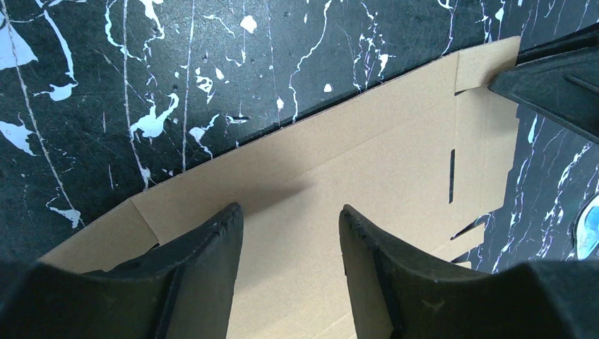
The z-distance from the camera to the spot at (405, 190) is 208 mm.
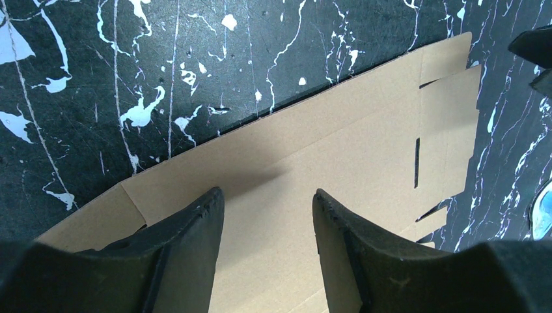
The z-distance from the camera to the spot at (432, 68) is 196 mm.
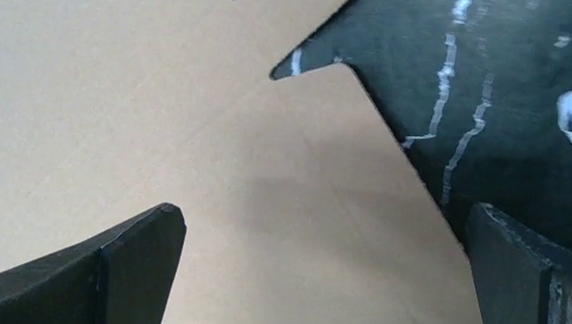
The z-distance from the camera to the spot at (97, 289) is 104 mm.
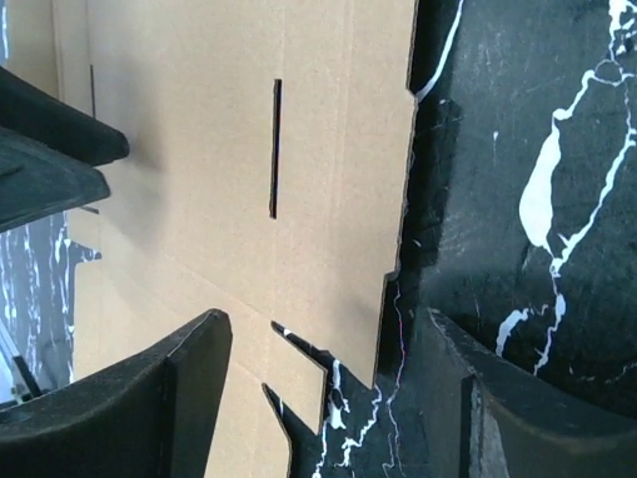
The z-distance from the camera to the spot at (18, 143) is 234 mm.
